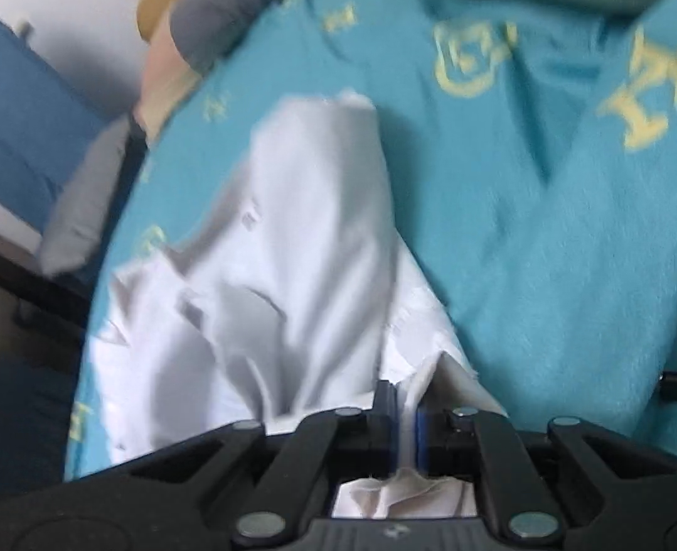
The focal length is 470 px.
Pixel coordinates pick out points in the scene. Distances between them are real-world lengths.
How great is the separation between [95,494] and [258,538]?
0.028 metres

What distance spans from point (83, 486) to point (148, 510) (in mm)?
14

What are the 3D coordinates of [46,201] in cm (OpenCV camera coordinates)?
(-100.0, -25.0, 135.3)

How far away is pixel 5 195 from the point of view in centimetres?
136.4

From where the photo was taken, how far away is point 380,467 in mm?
92

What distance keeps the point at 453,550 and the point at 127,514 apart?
4.7 cm

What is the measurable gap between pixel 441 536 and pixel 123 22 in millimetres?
1368

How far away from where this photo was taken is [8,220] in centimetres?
162.5

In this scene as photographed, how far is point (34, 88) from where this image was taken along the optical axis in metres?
0.999

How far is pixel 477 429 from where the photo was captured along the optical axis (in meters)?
0.087

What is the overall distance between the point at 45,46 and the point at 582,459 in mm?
1575

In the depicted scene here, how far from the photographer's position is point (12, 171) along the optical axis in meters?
1.275

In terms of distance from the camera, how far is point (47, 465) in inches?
38.23

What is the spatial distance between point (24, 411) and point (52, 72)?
0.876m

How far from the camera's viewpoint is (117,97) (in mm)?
1246

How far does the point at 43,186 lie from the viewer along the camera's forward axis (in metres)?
1.306

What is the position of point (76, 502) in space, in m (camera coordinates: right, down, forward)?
(-0.042, 0.034, 0.058)

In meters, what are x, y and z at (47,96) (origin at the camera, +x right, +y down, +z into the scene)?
(-0.799, -0.477, 1.017)
